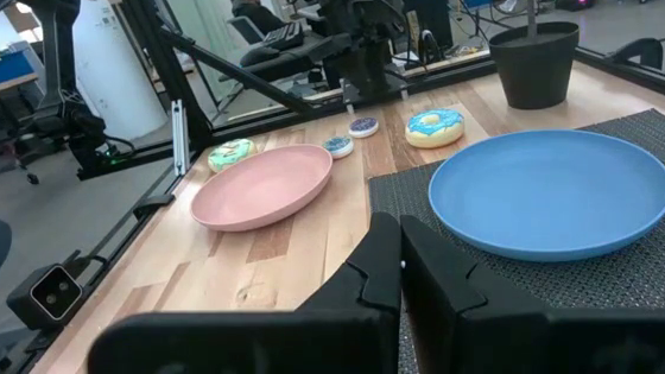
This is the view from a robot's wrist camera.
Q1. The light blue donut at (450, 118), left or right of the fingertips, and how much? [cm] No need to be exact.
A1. right: 11

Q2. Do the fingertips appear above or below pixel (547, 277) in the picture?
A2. above

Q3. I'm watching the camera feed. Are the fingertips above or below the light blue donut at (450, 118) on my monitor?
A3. below

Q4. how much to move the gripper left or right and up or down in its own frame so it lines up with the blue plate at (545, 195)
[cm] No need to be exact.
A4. right: 16 / down: 10

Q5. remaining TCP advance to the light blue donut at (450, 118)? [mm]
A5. 423

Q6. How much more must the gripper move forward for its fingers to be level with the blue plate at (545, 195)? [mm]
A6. 233

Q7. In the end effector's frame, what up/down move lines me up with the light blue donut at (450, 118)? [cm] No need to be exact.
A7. down: 7

